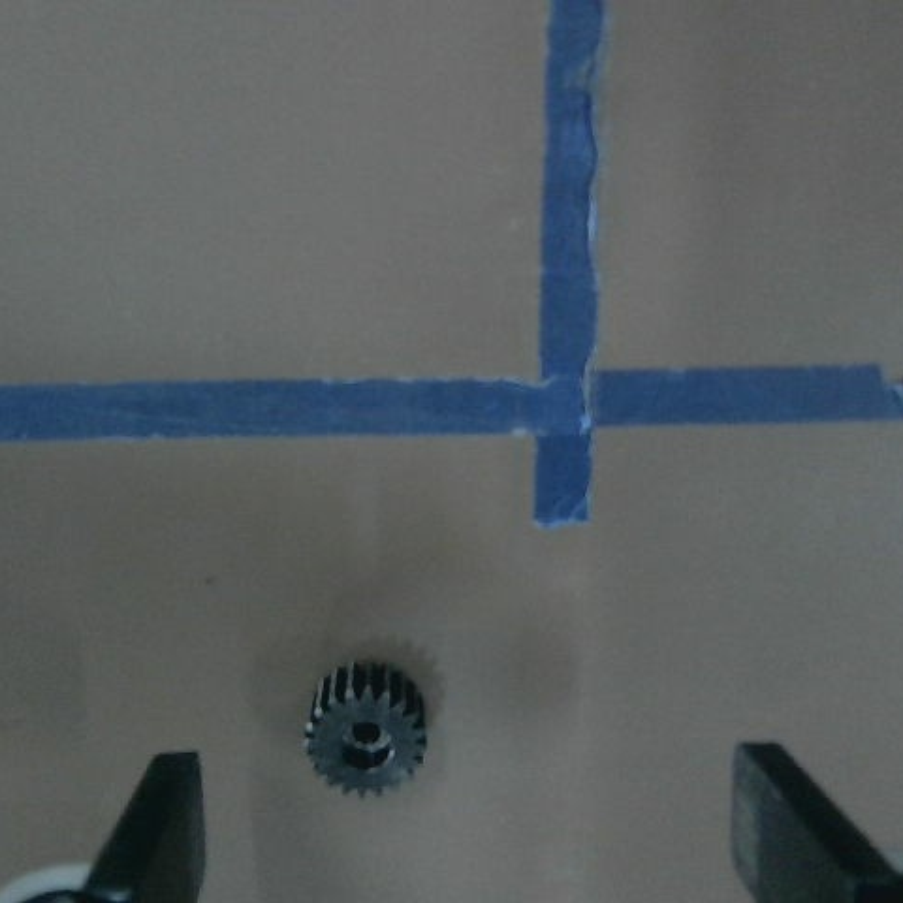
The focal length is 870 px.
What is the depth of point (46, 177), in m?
0.142
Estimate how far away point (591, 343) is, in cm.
14.9
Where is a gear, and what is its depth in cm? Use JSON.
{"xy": [364, 732], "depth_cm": 15.9}
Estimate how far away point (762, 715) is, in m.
0.166
